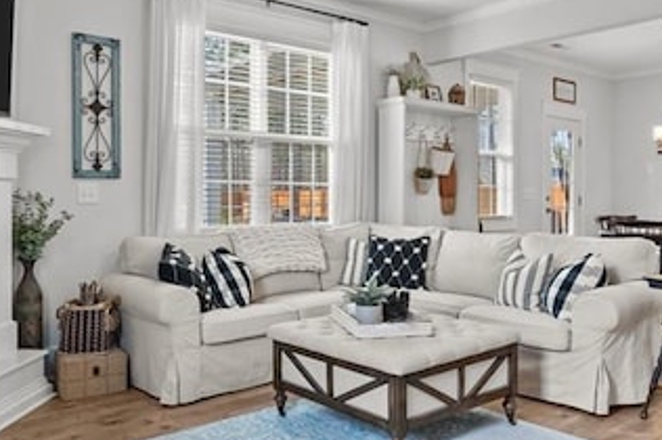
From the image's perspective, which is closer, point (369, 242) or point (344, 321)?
point (344, 321)

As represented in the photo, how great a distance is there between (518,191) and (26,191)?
5053 mm

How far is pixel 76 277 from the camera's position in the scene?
3919 millimetres

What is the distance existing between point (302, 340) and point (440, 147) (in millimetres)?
3443

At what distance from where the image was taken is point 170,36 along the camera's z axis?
4.20 meters

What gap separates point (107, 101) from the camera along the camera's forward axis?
403cm

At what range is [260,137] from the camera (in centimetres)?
486

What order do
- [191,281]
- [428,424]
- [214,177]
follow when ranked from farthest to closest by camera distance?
1. [214,177]
2. [191,281]
3. [428,424]

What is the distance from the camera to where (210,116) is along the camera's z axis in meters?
4.59

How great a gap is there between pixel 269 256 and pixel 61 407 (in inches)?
62.3

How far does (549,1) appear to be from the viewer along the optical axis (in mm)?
4995

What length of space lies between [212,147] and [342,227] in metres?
1.13

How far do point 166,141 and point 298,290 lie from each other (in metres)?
1.34

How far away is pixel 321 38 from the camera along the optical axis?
5216 millimetres

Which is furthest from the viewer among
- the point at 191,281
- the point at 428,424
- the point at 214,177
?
the point at 214,177

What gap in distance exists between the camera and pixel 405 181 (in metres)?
5.54

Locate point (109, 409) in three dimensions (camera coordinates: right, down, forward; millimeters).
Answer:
(-1142, 974, 3303)

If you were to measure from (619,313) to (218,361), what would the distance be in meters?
2.08

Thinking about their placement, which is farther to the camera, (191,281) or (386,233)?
(386,233)

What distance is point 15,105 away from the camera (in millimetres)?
3636

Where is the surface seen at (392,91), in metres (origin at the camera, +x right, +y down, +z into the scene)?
(0.52, -1.11, 5.57)

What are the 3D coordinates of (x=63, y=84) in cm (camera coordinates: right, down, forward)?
(-162, -82, 384)

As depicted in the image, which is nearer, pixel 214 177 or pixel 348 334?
pixel 348 334
